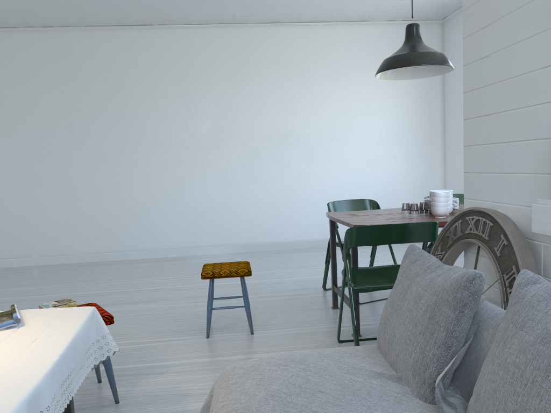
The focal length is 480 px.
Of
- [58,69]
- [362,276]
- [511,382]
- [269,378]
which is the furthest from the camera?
[58,69]

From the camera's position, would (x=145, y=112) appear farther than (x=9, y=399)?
Yes

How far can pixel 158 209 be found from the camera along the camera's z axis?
7.74m

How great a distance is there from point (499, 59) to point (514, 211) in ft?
2.42

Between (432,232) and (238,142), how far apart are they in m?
5.04

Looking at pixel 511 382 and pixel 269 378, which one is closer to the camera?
pixel 511 382

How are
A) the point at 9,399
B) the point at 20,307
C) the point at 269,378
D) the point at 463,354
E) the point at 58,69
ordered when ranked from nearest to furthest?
the point at 9,399 → the point at 463,354 → the point at 269,378 → the point at 20,307 → the point at 58,69

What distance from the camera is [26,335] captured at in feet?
6.86

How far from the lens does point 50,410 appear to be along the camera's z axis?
1621 mm

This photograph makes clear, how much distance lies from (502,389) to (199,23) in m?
7.29

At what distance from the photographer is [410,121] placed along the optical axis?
8017 mm

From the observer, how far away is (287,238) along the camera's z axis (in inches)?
315

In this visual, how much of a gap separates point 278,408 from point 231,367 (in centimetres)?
58

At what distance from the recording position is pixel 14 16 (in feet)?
22.2

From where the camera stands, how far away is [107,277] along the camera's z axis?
21.3ft

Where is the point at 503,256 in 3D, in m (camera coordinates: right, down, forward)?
(1.05, 0.19, 2.20)

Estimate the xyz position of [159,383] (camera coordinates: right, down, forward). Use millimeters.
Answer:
(-768, 1117, 3160)

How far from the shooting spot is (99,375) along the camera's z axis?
319 centimetres

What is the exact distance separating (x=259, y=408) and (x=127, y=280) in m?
4.84

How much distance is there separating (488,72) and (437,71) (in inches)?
76.6

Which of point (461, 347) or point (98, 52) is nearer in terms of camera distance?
point (461, 347)

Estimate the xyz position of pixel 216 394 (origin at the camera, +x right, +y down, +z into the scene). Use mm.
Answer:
(-265, 800, 2126)

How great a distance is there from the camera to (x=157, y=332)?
13.7 ft
